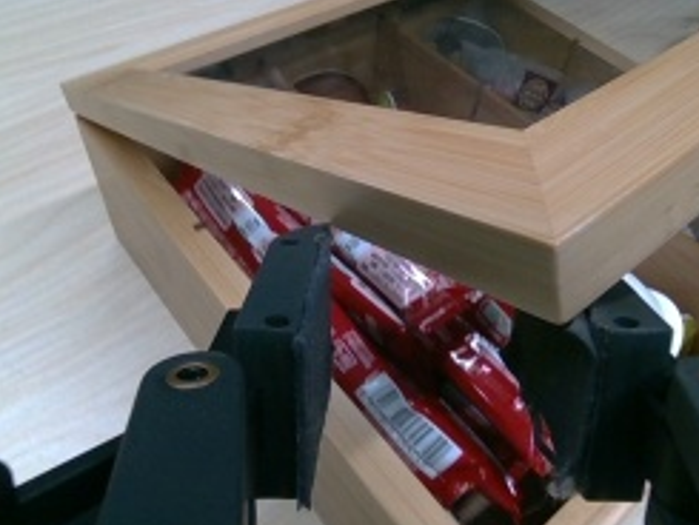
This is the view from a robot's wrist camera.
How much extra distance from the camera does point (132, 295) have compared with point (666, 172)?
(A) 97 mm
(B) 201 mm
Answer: B
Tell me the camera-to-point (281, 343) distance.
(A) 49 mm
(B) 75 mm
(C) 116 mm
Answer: B
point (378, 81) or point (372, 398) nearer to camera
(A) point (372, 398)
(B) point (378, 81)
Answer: A
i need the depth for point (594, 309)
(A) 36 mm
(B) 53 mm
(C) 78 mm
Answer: C
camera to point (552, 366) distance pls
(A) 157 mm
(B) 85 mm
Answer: B
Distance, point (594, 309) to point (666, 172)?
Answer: 21 mm
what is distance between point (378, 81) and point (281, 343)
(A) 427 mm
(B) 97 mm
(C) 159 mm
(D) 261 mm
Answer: D
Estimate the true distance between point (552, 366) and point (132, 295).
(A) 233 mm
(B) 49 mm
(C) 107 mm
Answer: A
